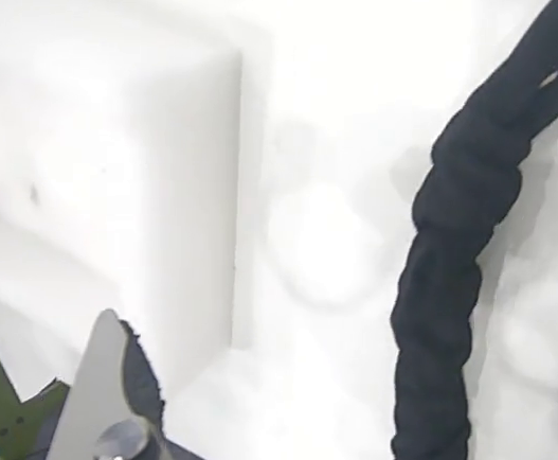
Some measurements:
**Quick sanity check: the surface at (362, 54) more than 70 mm out from the camera? Write 1 for yes and 0 for no.**
1

**Guess how far the surface at (322, 51) is from the lens. Report lengths in mm. Answer in a sentence.**
I'd estimate 166 mm.

**Let me know the depth of the surface at (550, 143). Report lengths in mm. Answer in a sentence.**
The camera is 133 mm from the surface at (550, 143).

**Depth to the surface at (267, 324), please. Report lengths in mm. Answer in a sentence.**
Its depth is about 240 mm.

**The surface at (434, 374) or the surface at (236, 280), farther from camera? Answer in a sentence.**
The surface at (236, 280), it's more distant.

**Find the depth of the surface at (82, 323). Report lengths in mm. Tell me briefly.**
Approximately 268 mm.

**Quick check: how far is the surface at (267, 324) from the surface at (322, 51) (mm)? Answer in a sentence.**
The distance is about 126 mm.

**How far would I have to move to get from the surface at (550, 143) to the surface at (236, 280) in a straight line (mm)? Tell me briefly.**
Close to 150 mm.

